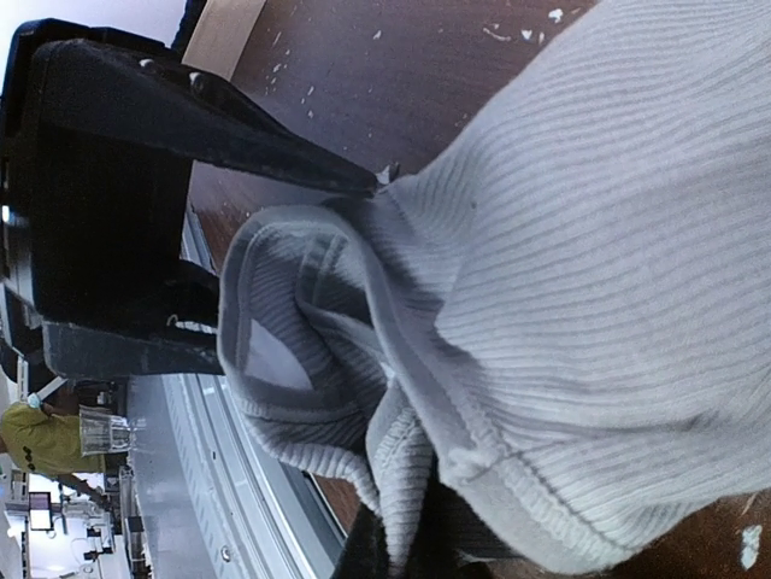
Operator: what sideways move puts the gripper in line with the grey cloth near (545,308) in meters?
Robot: 0.021 meters to the right
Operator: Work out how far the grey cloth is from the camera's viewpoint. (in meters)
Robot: about 0.056 meters
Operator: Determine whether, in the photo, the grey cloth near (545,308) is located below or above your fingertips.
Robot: above
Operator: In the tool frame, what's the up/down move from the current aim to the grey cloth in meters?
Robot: 0.061 meters up
